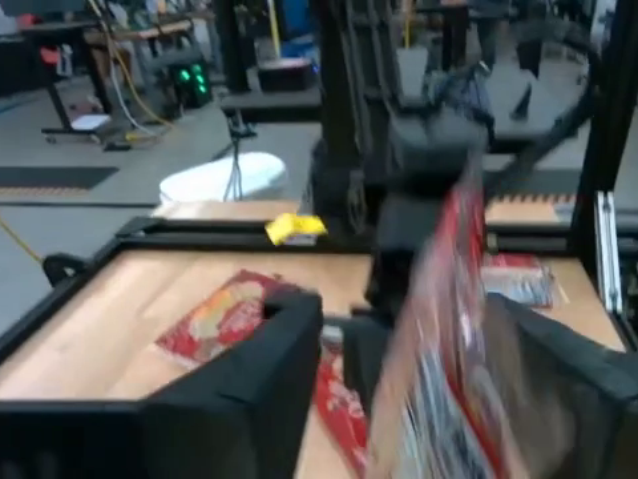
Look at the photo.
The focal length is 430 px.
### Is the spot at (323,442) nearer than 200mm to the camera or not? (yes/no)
no

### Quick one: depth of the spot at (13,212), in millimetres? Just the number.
3193

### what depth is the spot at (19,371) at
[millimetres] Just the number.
548

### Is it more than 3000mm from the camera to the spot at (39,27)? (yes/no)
yes

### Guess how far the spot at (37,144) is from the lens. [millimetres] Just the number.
4526

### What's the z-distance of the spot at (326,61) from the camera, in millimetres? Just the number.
480

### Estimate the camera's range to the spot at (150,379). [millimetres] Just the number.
509

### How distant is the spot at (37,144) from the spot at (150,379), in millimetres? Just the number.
4887

